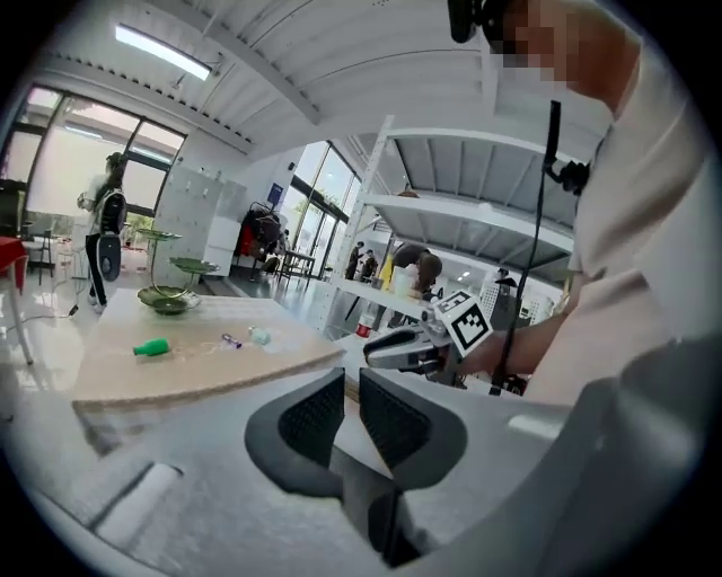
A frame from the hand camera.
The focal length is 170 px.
Is the spot at (334, 232) more remote from the camera than the spot at (249, 211)? (Y/N)
Y

How far is the spot at (336, 156) from me, looking through this camera?
~4.40 metres

which is nearer, the spot at (229, 360) or the spot at (465, 253)
the spot at (229, 360)

Could you tell me how far apart the spot at (334, 232) and the spot at (336, 156) really are?
~2.42 metres

How much distance separates the camera from the spot at (292, 145)?
~2.06 metres

Guess how far the spot at (251, 205) is from the lens.
~2.89 metres

what is distance between the spot at (292, 145) and the spot at (251, 205)
~1.50 metres

